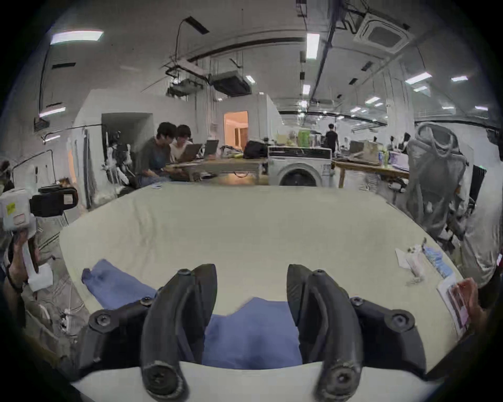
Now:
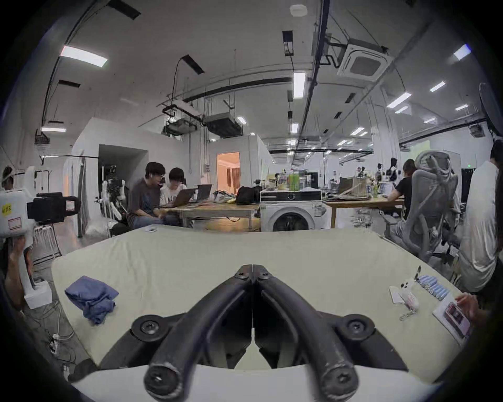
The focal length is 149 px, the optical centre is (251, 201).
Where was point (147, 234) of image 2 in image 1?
[154, 190]
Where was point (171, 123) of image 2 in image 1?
[176, 84]
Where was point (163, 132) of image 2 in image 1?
[168, 94]
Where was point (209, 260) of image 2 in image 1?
[215, 209]
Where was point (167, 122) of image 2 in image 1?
[171, 84]
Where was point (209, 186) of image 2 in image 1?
[216, 142]
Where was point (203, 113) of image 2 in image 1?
[209, 72]
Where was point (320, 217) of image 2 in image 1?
[329, 176]
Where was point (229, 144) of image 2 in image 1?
[237, 103]
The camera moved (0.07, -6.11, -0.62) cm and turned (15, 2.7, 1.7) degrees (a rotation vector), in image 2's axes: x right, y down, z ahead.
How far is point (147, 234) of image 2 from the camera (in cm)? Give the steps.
Same point in image 1: (154, 190)
Lens distortion: too large to triangulate
Estimated depth ≈ 98.5 cm
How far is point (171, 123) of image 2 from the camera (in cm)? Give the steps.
Same point in image 1: (176, 84)
Lens distortion: too large to triangulate
Estimated depth ≈ 469.8 cm
